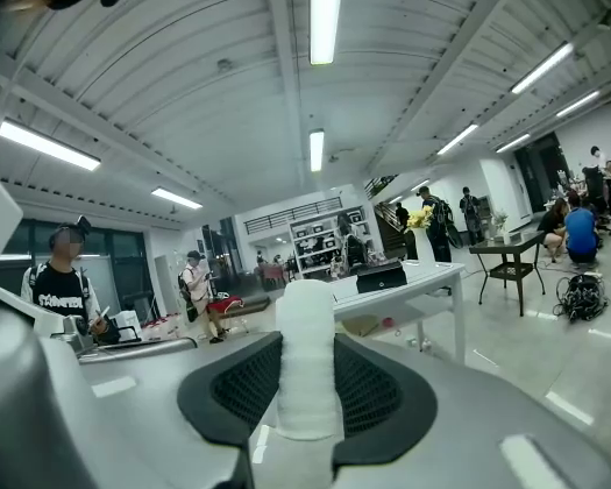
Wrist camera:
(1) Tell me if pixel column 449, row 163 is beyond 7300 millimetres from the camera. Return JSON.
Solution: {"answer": false}
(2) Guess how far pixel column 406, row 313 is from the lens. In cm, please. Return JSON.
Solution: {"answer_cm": 84.8}
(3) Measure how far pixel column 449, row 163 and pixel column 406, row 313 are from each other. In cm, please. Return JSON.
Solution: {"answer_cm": 518.1}
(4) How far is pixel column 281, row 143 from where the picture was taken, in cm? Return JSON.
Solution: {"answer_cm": 273.2}
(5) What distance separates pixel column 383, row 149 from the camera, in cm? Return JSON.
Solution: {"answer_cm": 347.4}
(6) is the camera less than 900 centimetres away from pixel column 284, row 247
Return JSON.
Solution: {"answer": true}
